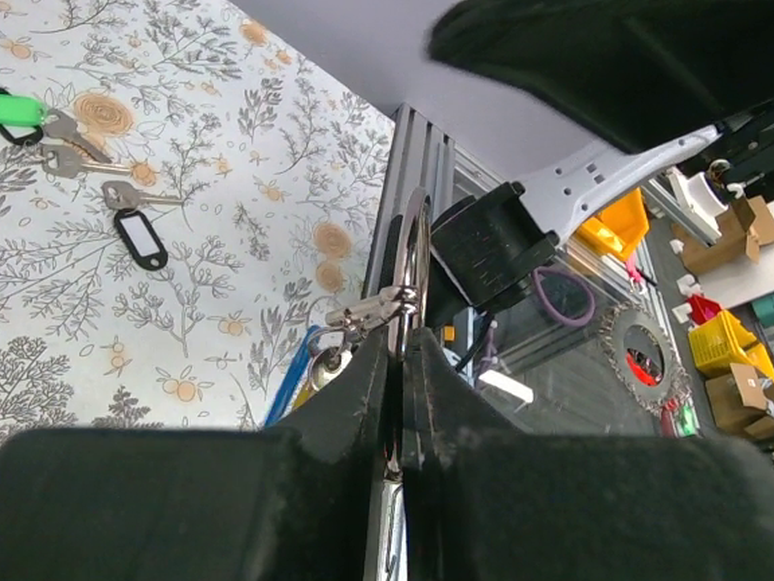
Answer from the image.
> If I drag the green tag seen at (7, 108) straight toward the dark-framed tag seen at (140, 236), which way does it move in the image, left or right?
right
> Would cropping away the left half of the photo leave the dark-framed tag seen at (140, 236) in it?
no
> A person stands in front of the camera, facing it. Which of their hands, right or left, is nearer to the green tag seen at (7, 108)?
right
